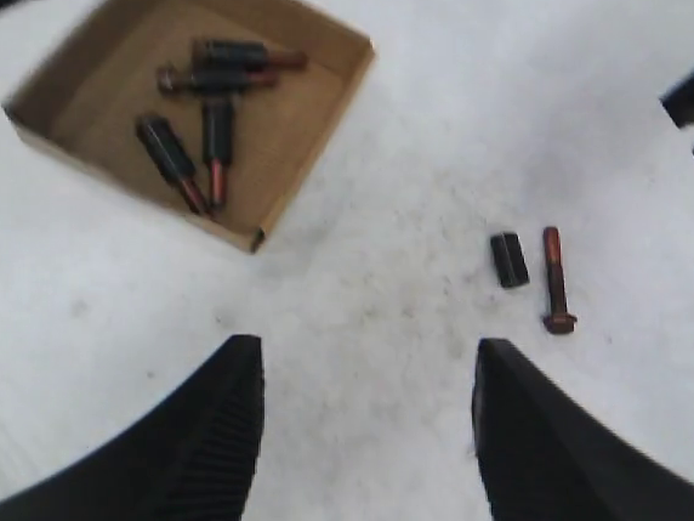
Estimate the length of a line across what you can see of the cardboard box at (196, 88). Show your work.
True size ≈ 15.4 cm
Edges: (79, 27), (320, 154)
Apparent size = √((320 − 79)² + (154 − 27)²) = 272 px
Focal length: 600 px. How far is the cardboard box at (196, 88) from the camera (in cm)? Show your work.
Depth = focal length × true size ÷ apparent size = 600 × 15.4 ÷ 272 = 34.0 cm
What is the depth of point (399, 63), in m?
0.44
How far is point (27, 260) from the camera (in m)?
0.32
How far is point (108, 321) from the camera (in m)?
0.32
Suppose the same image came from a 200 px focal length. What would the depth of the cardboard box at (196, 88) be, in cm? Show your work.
Depth = focal length × true size ÷ apparent size = 200 × 15.4 ÷ 272 = 11.3 cm
